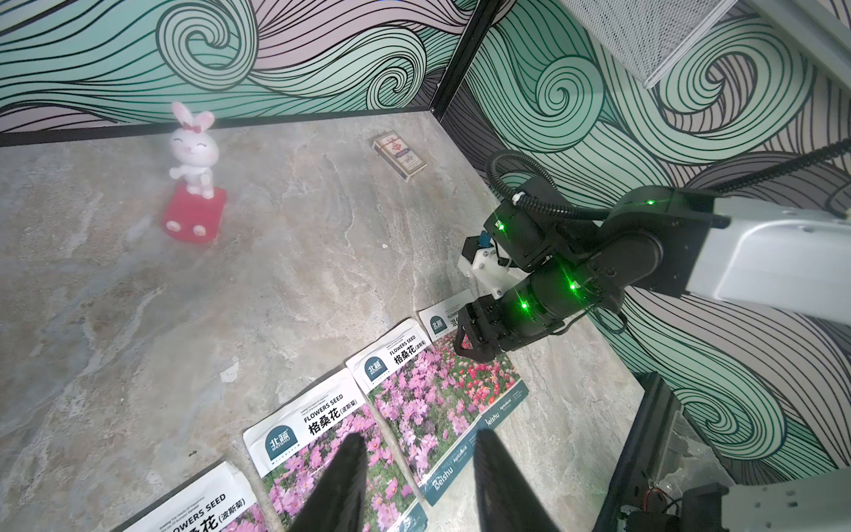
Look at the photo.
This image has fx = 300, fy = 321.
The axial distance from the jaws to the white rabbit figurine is 263 mm.
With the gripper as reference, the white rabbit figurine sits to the left.
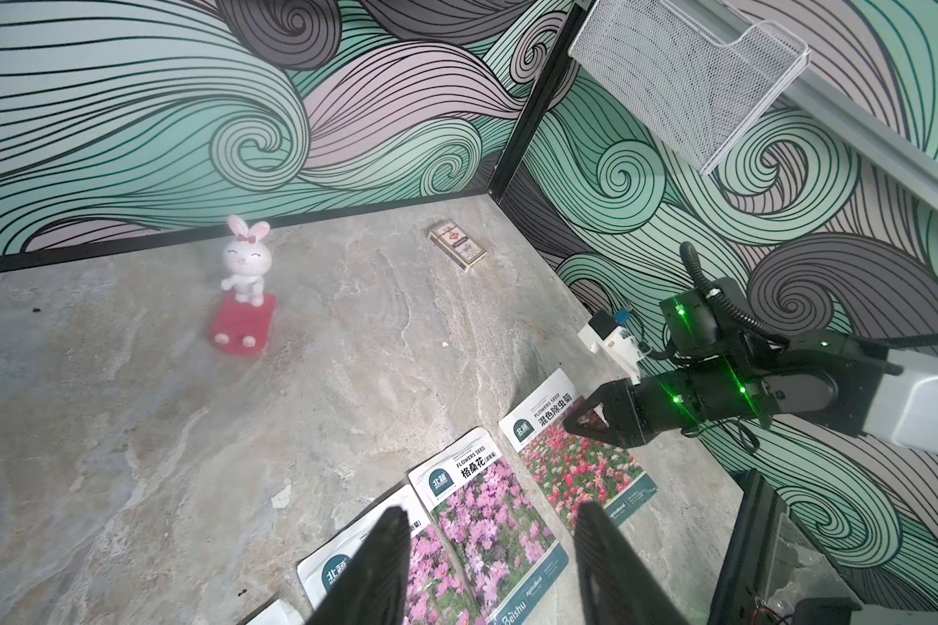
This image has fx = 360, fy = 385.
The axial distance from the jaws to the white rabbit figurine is 277 mm.
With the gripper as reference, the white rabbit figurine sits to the left.
